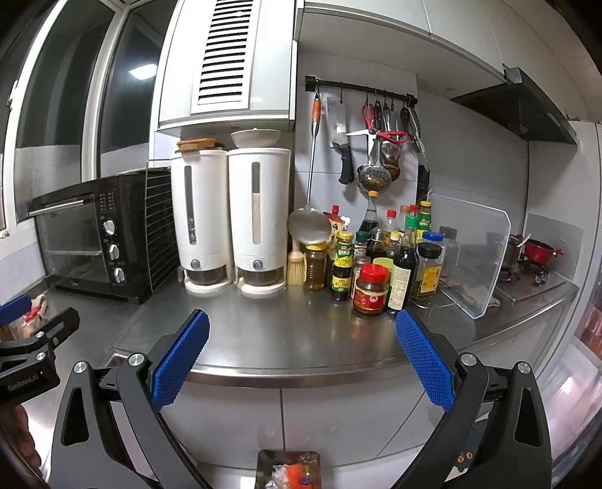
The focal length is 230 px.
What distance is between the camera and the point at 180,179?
0.51 m

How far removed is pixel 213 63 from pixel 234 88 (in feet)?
0.41

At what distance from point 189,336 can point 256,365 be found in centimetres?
34.7

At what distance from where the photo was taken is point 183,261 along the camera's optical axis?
600 mm

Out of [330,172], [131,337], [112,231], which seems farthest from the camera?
[330,172]

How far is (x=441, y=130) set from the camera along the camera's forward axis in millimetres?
805

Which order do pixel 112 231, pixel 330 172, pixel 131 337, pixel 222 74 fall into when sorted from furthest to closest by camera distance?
pixel 330 172 > pixel 222 74 > pixel 112 231 > pixel 131 337

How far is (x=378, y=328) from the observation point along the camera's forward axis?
49.3cm

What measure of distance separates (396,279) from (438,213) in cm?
34.5

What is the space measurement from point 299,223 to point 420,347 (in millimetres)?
547

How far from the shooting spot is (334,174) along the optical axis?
2.380 ft

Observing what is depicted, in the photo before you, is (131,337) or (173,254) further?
(173,254)

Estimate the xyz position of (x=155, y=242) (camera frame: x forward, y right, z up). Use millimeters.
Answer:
(590, -428, 13)

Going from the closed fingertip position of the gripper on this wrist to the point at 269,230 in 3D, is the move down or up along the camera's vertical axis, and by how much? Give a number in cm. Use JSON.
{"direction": "up", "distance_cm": 8.0}

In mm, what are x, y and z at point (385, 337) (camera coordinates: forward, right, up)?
(457, 186, -199)

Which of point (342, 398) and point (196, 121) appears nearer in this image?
point (342, 398)

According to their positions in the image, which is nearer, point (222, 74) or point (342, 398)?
point (342, 398)

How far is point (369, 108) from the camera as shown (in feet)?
2.07

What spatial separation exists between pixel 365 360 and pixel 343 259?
26.6 centimetres

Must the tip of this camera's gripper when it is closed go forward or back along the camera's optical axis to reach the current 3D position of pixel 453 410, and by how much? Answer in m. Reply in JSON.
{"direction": "back", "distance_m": 0.086}

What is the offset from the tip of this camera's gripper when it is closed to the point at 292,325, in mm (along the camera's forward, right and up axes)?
(375, -18, -143)

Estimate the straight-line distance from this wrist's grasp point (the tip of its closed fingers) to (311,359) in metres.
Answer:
0.33

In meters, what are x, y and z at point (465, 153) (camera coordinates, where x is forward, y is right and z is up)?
(0.843, 0.798, 0.451)

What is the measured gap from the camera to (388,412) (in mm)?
476

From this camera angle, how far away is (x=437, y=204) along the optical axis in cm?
67.8

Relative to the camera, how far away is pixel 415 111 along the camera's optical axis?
0.66 meters

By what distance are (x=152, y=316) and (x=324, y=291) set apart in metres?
0.49
